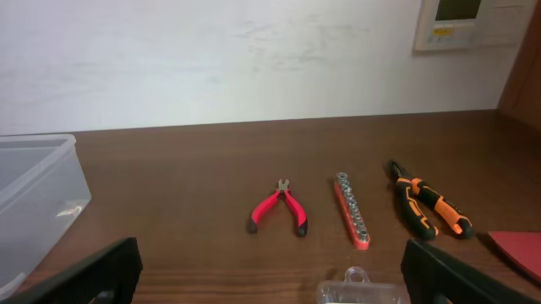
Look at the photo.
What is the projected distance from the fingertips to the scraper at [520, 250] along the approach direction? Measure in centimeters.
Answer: 14.1 centimetres
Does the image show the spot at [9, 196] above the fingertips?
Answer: yes
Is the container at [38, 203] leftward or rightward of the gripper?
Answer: left
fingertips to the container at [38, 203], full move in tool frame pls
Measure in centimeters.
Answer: 24.7 centimetres left; 10.0 centimetres down; 16.7 centimetres forward
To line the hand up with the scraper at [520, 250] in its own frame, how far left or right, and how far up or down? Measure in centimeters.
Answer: 25.7 centimetres right; 13.7 centimetres down
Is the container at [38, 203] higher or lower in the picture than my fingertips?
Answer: higher
